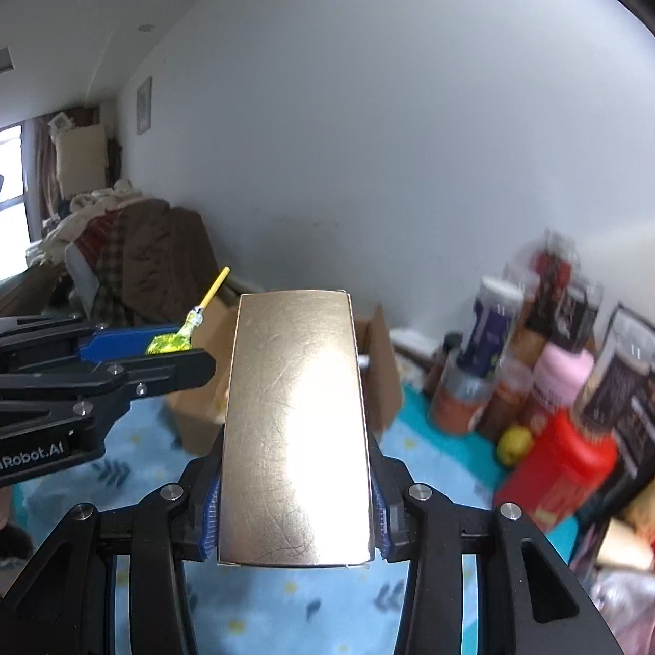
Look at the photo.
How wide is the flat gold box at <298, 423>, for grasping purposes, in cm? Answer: I'd put it at 4.4 cm.
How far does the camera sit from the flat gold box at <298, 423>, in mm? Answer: The depth is 94 mm.
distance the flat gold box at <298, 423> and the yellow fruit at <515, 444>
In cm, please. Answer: Looks like 39.9 cm.
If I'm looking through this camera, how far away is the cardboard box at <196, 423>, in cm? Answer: It's about 32.9 cm away.
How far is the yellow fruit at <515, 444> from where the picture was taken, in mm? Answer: The yellow fruit at <515, 444> sits about 339 mm away.
